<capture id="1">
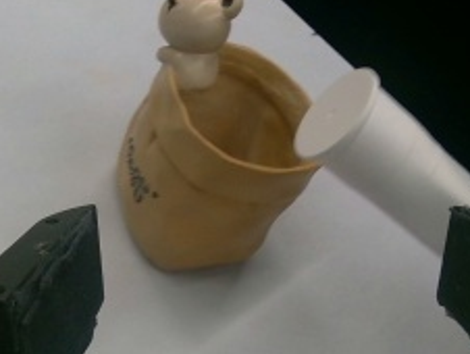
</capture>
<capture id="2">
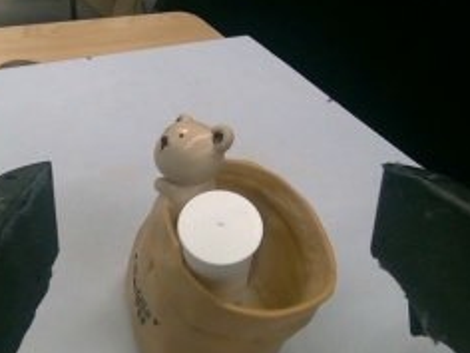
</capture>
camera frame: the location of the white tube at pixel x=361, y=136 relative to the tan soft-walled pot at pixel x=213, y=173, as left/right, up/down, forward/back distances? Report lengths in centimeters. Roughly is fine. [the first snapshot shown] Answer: 4 cm to the right, 0 cm up, 5 cm back.
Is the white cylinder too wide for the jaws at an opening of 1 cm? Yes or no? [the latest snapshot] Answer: Yes.
